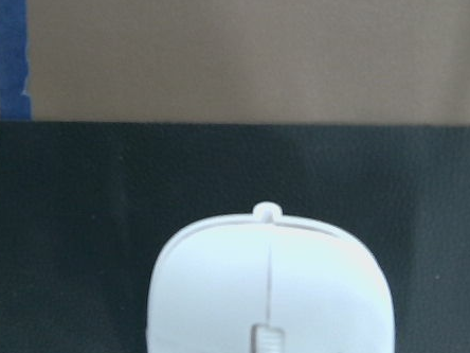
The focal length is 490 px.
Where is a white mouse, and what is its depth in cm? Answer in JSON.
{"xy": [269, 301], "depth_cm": 13.0}
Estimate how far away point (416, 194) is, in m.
0.144
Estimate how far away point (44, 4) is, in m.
0.141
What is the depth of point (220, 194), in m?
0.149
